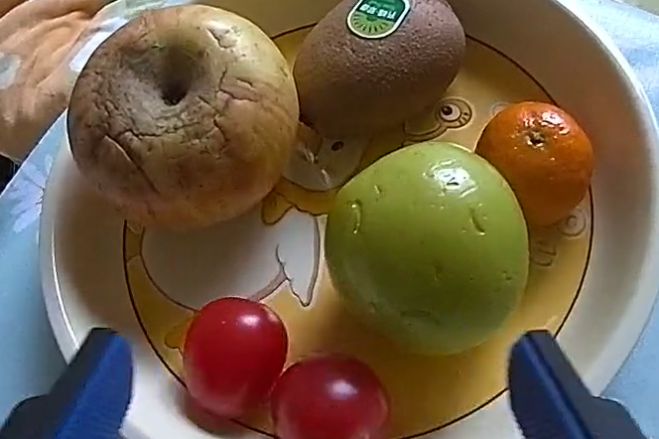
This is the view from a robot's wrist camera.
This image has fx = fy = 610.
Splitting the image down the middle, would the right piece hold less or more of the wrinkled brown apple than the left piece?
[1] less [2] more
[1] less
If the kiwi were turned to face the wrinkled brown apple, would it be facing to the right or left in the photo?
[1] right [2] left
[2] left
